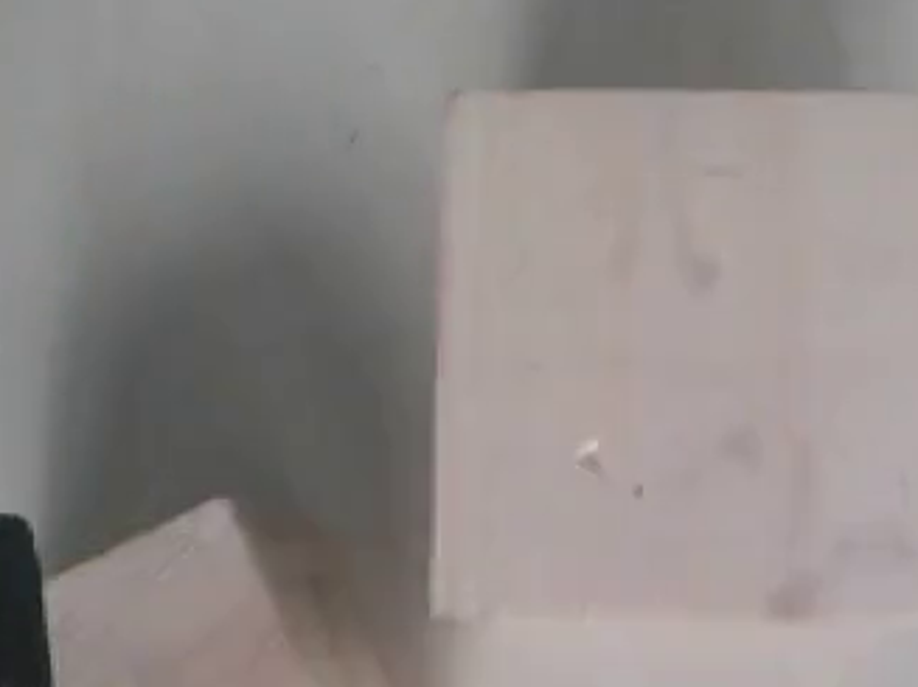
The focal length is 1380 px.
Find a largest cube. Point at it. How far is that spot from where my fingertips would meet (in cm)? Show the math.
Where the fingertips would meet: at (587, 602), depth ≈ 12.0 cm
Largest cube: at (706, 379), depth ≈ 19.6 cm
Forward = object depth − fingertip depth = 19.6 − 12.0 = 7.6 cm
Right of the fingertips ≈ 1.6 cm
Down from the fingertips ≈ -1.1 cm
Distance = √(forward² + right² + down²) = √(7.6² + 1.6² + (-1.1)²) = 7.8 cm
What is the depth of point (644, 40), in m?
0.293
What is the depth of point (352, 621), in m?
0.263
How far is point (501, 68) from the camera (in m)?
0.292
